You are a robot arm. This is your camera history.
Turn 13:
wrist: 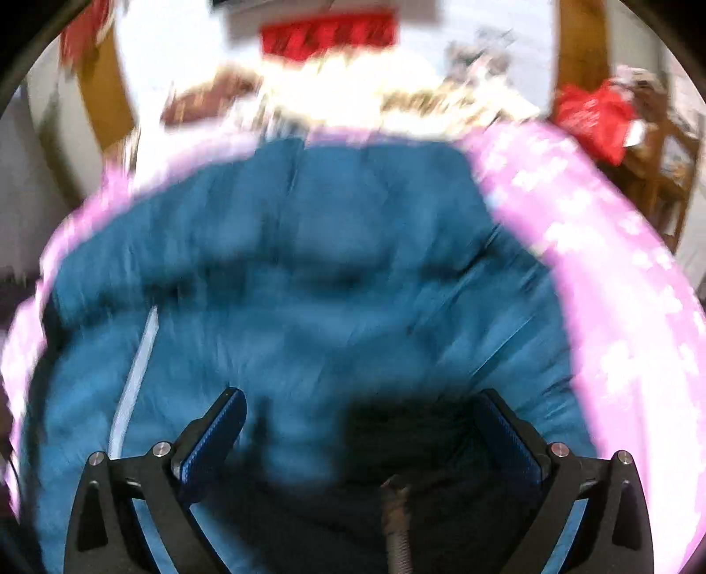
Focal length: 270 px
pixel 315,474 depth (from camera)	10.4 cm
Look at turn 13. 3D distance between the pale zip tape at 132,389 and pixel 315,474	14.5 cm
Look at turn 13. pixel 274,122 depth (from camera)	52.0 cm
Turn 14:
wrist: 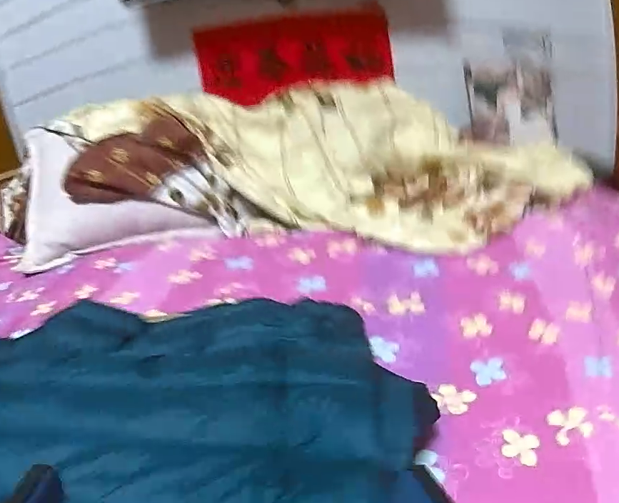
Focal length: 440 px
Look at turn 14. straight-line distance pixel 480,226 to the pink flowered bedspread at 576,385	36.5 cm
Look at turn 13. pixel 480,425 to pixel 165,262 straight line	21.3 cm
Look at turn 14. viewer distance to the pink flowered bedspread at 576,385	36.2 cm
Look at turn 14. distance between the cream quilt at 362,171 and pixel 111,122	51.6 cm
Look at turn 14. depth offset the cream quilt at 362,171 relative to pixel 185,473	67.9 cm
